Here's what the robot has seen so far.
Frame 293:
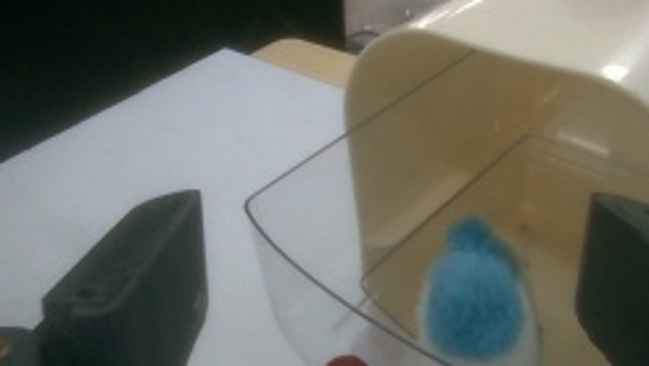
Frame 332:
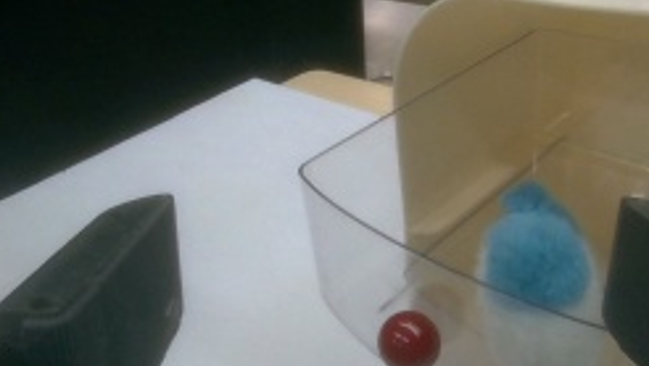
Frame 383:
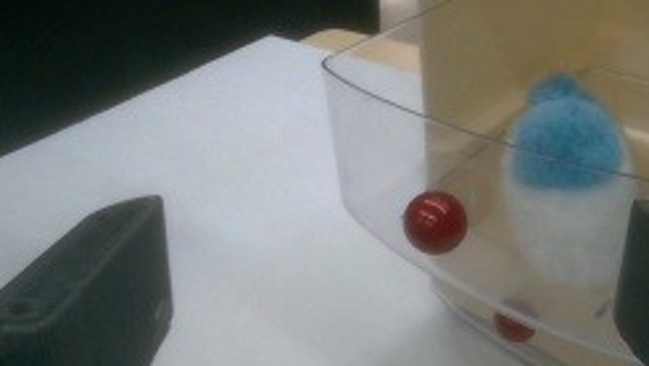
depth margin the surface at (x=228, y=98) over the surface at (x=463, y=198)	16.0 in
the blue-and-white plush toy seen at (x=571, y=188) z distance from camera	5.0 in
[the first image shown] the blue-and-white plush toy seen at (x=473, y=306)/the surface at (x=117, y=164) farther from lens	The surface at (x=117, y=164)
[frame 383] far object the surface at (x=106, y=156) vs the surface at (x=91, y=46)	The surface at (x=91, y=46)
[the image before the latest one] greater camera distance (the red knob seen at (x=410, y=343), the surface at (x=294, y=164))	The surface at (x=294, y=164)
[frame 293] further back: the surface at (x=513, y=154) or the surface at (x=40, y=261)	The surface at (x=40, y=261)
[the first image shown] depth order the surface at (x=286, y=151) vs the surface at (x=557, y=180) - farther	The surface at (x=286, y=151)
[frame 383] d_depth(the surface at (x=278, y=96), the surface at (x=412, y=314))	9.6 in
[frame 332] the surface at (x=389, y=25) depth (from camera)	96.9 in
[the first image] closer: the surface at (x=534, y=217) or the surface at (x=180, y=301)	The surface at (x=180, y=301)
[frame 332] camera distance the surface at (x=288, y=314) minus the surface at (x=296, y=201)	-4.1 in
